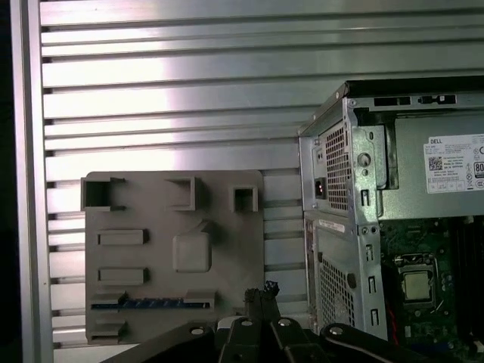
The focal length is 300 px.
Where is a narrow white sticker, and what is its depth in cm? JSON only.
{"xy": [454, 158], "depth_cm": 22.3}
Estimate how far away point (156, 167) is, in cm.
37.5
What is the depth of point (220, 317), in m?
0.36
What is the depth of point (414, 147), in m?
0.22
